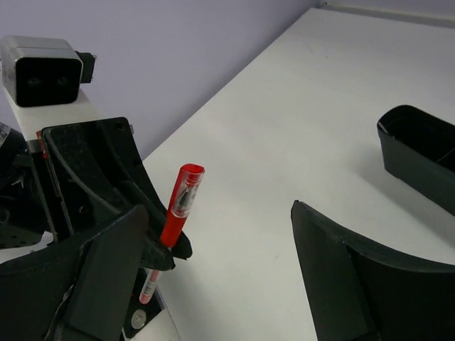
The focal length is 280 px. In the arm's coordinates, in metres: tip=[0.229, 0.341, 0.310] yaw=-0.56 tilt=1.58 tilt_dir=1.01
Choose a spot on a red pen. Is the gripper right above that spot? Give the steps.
Red pen: pixel (190, 174)
Spot straight below the gripper: (327, 321)
Gap right in the image ≈ -0.007 m
Gap up in the image ≈ 0.012 m
Image right, in the arm's axes = (cos(yaw), sin(yaw)) = (cos(-0.56), sin(-0.56)) = (0.847, -0.531)
Image up, in the arm's axes = (-sin(yaw), cos(yaw)) = (0.531, 0.847)
Move = gap right × image right + gap up × image up = -0.007 × (0.847, -0.531) + 0.012 × (0.531, 0.847) = (0.000, 0.014) m
Target = tip + move = (0.229, 0.341) + (0.000, 0.014) = (0.229, 0.355) m
Length of the move = √(0.000² + 0.014²) = 0.014 m
Lined up (within 0.02 m)? 0.014 < 0.02, so yes
